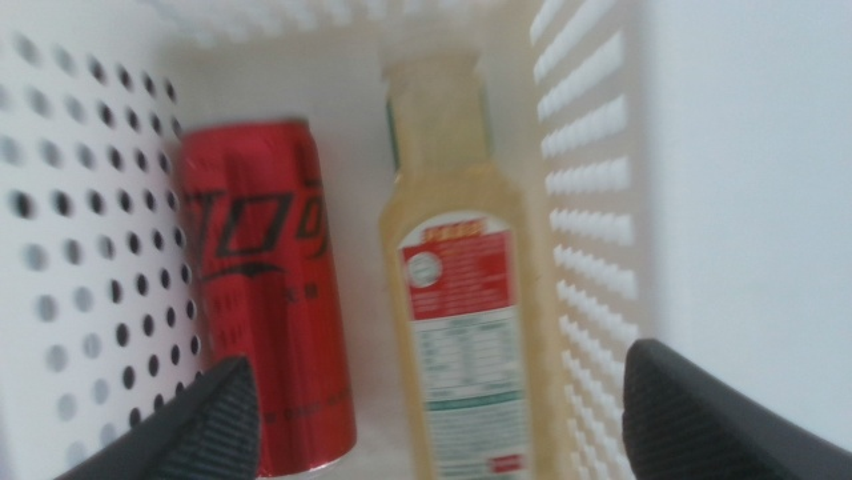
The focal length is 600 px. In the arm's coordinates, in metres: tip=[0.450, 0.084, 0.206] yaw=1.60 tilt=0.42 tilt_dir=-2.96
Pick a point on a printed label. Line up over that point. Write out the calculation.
Printed label: pixel (466, 294)
Where the gripper would land: (461, 331)
Error right in the picture ≈ 0.003 m
Error up in the picture ≈ 0.013 m
Picture right, in the arm's axes = (cos(yaw), sin(yaw)) = (cos(1.60), sin(1.60)) = (-0.029, 1.000)
Picture up, in the arm's axes = (-sin(yaw), cos(yaw)) = (-1.000, -0.029)
Move = error right · picture right + error up · picture up = 0.003 · (-0.029, 1.000) + 0.013 · (-1.000, -0.029) = (-0.013, 0.003) m
New position = tip + move = (0.450, 0.084) + (-0.013, 0.003) = (0.437, 0.087) m
Length of the move = √((-0.013)² + 0.003²) = 0.013 m
Lined up before moving (within 0.02 m)? 0.013 < 0.02, so yes
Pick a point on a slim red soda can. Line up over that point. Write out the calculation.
Slim red soda can: pixel (273, 286)
Where the gripper would land: (461, 331)
Error right in the picture ≈ -0.069 m
Error up in the picture ≈ 0.018 m
Picture right, in the arm's axes = (cos(yaw), sin(yaw)) = (cos(1.60), sin(1.60)) = (-0.029, 1.000)
Picture up, in the arm's axes = (-sin(yaw), cos(yaw)) = (-1.000, -0.029)
Move = error right · picture right + error up · picture up = -0.069 · (-0.029, 1.000) + 0.018 · (-1.000, -0.029) = (-0.016, -0.070) m
New position = tip + move = (0.450, 0.084) + (-0.016, -0.070) = (0.434, 0.014) m
Length of the move = √((-0.016)² + (-0.070)²) = 0.072 m
Lined up before moving (within 0.02 m)? 0.072 ≥ 0.02, so no
